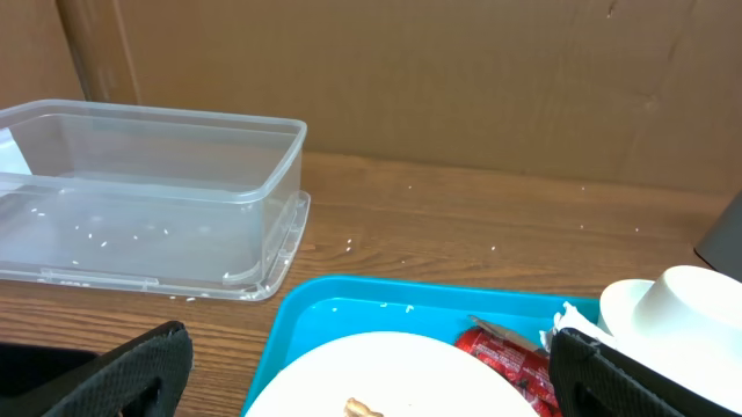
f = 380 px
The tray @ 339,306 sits 24.1cm from the gripper's fingertips.
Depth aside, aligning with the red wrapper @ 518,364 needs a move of 10.7cm to the right and 14.9cm down.
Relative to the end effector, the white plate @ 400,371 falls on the right.
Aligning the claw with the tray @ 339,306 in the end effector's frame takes 2.8cm to the left and 14.8cm down.
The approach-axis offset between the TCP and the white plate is 11.4cm.
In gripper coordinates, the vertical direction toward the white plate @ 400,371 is down.
